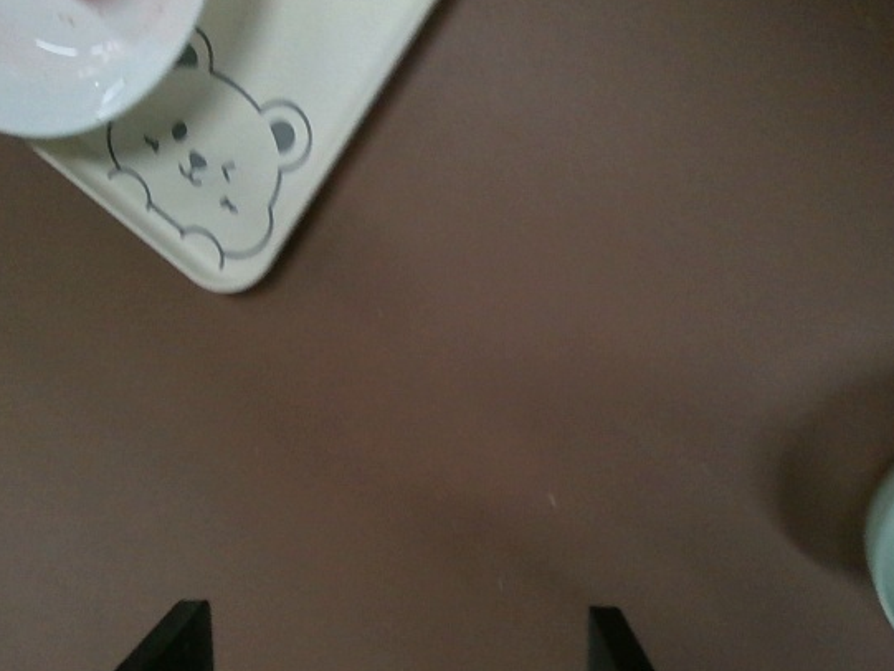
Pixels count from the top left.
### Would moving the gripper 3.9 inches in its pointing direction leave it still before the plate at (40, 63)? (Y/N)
Y

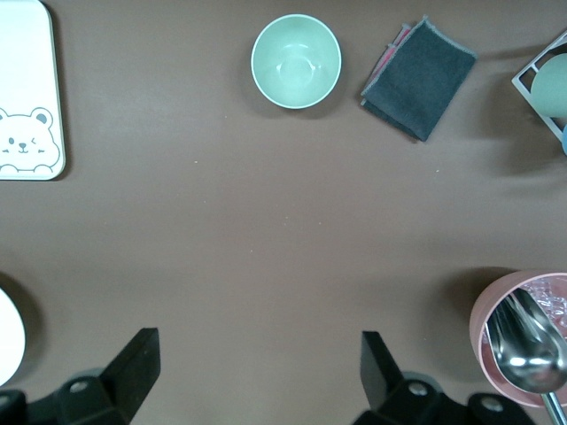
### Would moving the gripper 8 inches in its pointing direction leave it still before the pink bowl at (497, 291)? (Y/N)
Y

